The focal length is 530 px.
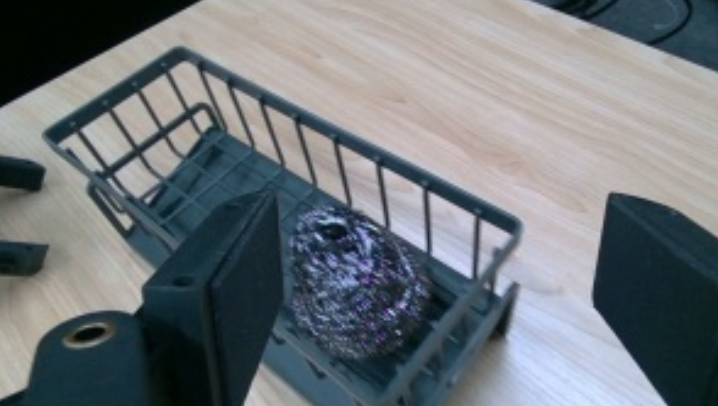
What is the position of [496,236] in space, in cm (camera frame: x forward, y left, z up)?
(32.2, -8.5, -2.0)

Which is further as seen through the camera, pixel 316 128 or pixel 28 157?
pixel 28 157

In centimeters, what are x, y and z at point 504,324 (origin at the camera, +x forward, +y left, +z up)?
(26.8, -7.5, -6.2)

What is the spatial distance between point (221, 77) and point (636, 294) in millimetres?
262

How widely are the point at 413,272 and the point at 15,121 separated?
0.410 m

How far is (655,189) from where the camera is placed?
0.325 meters

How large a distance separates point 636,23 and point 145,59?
1.419 m

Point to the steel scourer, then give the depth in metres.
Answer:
[355,282], 0.205 metres

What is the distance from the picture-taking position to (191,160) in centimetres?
33.7

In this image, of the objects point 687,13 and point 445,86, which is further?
point 687,13

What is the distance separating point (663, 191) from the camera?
0.323 m

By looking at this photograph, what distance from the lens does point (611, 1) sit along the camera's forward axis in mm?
1514

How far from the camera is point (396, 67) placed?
0.441 metres

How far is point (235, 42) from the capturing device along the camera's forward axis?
1.627 feet

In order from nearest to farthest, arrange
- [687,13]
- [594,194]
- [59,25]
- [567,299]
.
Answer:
[567,299]
[594,194]
[59,25]
[687,13]

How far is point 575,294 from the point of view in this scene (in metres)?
0.289

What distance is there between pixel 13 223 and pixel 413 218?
11.16 inches

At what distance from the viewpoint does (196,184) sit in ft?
1.116
